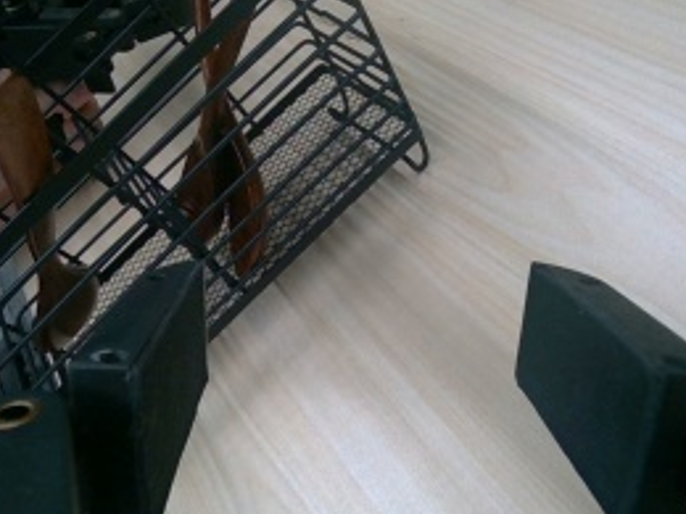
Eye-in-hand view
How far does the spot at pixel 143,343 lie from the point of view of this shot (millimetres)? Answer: 71 mm, roughly.
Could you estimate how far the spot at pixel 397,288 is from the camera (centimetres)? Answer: Looks like 25.4 cm.
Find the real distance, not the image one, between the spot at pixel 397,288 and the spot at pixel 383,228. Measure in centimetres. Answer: Somewhere around 3.3 cm.
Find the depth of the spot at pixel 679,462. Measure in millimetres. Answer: It's roughly 71 mm from the lens.
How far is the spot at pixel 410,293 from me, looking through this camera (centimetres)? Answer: 25.0 cm from the camera.
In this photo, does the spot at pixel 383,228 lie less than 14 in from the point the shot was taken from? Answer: Yes
